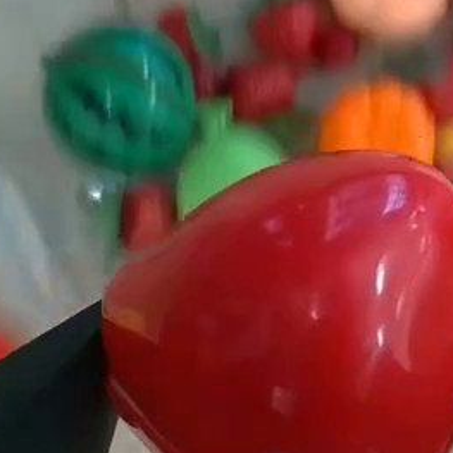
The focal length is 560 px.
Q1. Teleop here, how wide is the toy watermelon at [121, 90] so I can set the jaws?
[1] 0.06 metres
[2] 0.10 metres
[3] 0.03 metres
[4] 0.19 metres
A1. [1]

